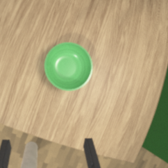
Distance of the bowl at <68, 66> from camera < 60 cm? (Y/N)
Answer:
Y
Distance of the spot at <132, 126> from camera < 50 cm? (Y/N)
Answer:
Y
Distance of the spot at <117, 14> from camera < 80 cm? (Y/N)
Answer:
Y
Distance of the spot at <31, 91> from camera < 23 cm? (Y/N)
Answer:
N
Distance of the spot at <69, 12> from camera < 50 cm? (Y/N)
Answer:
Y
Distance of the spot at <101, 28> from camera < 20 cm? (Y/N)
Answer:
N
